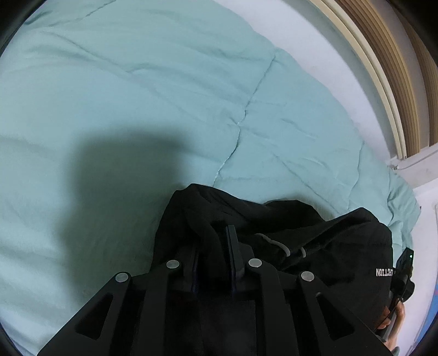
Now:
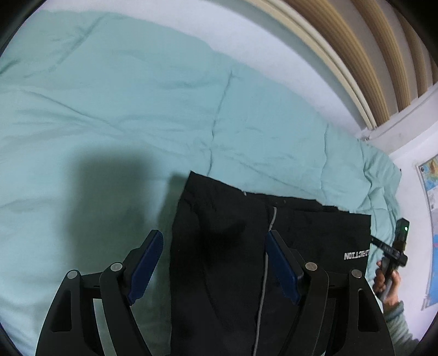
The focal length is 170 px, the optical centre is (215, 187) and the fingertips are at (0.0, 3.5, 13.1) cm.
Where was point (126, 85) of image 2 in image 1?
[152, 37]
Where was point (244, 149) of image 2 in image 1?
[278, 140]
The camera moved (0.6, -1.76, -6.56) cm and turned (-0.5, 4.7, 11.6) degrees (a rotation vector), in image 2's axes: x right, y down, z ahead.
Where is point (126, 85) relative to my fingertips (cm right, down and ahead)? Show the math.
In image 1: (152, 37)
Lens distortion: too large to triangulate
Estimated depth: about 20.4 cm
Right of the camera: about -13.8 cm
Down from the camera: about -15.9 cm
Offset = (right, down, depth) - fingertips = (-13.8, -15.9, 20.4) - (0.0, 3.5, 13.1) = (-13.8, -19.4, 7.3) cm
Between the fingers? no
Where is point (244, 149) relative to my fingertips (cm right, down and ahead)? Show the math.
In image 1: (278, 140)
Lens distortion: too large to triangulate
Estimated depth: about 29.9 cm
Right of the camera: about 5.3 cm
Down from the camera: about -6.9 cm
Offset = (right, down, depth) - fingertips = (5.3, -6.9, 29.9) - (0.0, 3.5, 13.1) = (5.3, -10.4, 16.8) cm
Between the fingers? no
